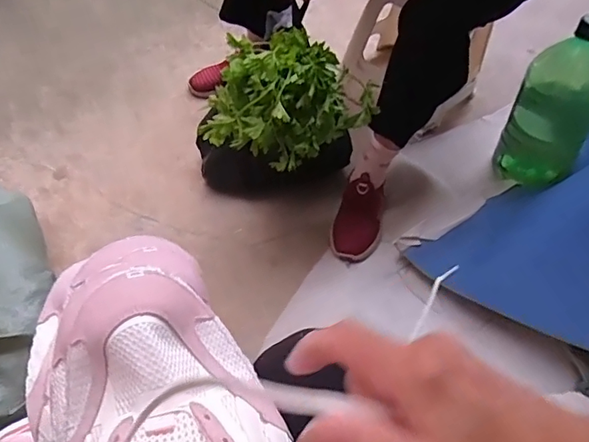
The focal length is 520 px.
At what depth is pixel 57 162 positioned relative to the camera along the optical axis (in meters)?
1.069

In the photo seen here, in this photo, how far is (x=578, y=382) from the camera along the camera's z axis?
85.3cm

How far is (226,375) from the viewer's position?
324mm

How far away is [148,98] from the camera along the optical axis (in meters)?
1.242

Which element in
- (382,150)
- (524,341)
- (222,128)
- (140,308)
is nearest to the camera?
(140,308)

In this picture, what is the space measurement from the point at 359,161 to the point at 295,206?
15.1cm

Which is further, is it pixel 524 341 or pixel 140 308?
pixel 524 341

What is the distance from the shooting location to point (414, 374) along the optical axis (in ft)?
0.714

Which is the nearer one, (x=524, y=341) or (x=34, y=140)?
(x=524, y=341)

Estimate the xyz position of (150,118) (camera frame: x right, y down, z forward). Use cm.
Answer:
(-33.8, -24.0, 120.3)

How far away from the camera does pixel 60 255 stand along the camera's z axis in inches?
36.19

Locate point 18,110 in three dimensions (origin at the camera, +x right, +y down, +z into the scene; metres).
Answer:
(-0.637, -0.254, 1.170)

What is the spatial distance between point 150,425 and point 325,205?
786mm

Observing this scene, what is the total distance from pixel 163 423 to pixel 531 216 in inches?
47.43

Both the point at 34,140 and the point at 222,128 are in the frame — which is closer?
the point at 222,128

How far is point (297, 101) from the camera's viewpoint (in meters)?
0.783

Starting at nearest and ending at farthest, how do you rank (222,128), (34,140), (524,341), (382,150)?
(222,128) < (524,341) < (382,150) < (34,140)

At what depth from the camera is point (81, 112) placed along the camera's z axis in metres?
1.182

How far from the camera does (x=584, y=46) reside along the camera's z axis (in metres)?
1.014

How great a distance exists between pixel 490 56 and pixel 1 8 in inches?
59.22

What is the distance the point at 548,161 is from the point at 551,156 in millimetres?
13

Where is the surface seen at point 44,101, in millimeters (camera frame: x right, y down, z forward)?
(-590, -281, 1197)

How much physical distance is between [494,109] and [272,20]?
0.707 m
